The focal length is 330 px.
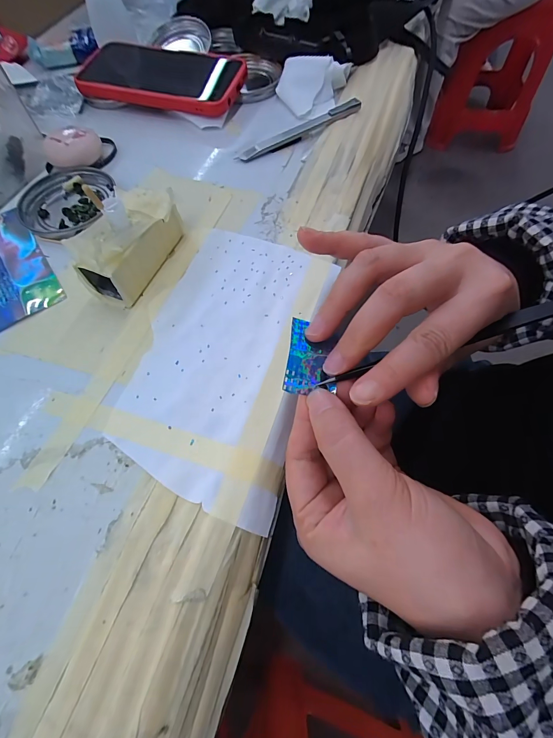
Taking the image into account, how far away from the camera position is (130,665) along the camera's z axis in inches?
5.42

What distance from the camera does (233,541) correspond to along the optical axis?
0.162m

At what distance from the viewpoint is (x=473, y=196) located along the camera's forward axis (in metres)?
1.618

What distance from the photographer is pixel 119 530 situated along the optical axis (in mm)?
166

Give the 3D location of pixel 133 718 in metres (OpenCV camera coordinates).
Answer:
(-0.057, 0.140, 0.130)

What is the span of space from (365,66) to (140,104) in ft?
0.797

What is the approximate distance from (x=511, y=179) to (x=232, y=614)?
214.8cm

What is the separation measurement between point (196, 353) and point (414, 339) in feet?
0.430

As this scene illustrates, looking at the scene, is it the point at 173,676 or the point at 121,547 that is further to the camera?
the point at 121,547

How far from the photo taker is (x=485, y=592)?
116mm

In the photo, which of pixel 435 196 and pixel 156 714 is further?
pixel 435 196

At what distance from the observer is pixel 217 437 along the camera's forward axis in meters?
0.184

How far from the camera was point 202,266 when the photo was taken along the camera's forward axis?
24.4cm

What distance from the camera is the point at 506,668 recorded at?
9.9 cm

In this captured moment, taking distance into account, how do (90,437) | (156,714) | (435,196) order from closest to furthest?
(156,714)
(90,437)
(435,196)

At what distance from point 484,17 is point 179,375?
176.7 centimetres

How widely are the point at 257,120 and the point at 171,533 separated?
373 millimetres

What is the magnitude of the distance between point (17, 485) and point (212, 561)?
0.118 m

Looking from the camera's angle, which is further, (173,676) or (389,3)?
(389,3)

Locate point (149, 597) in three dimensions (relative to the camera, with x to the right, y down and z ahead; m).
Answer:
(-0.057, 0.103, 0.147)

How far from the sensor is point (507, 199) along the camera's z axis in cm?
165.5

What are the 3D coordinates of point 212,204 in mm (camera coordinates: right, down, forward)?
(-54, -139, 275)

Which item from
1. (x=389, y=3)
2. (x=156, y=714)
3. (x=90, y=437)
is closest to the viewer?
(x=156, y=714)
